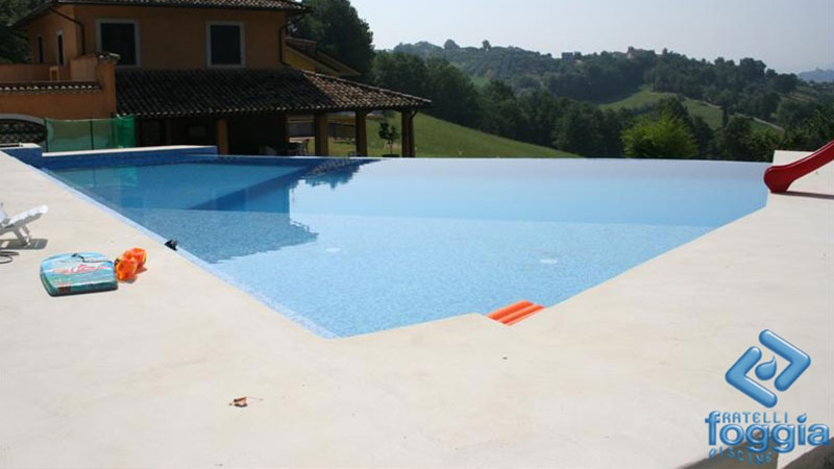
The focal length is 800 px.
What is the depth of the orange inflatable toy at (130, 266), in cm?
556.6
